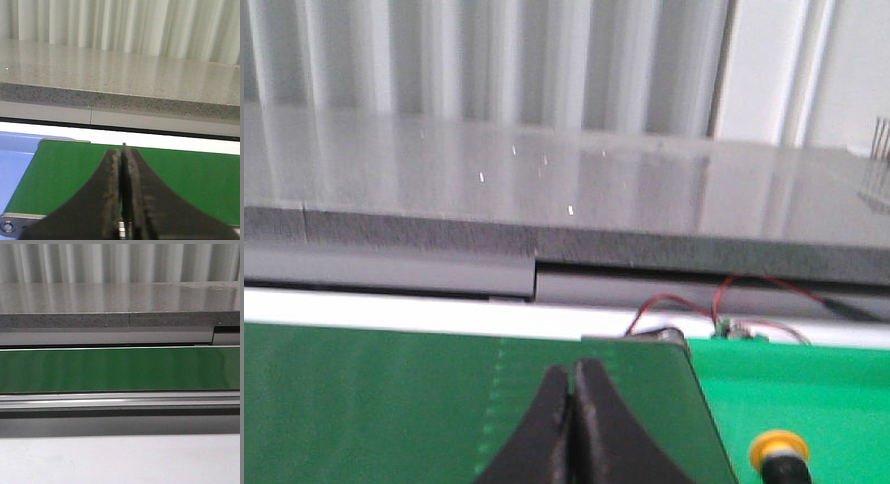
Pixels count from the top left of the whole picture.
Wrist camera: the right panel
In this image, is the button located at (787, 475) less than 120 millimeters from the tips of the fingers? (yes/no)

No.

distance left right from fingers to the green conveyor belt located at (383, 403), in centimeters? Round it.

left: 11

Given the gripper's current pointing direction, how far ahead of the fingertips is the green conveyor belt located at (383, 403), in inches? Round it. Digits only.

7

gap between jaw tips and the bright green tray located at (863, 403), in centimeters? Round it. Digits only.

43

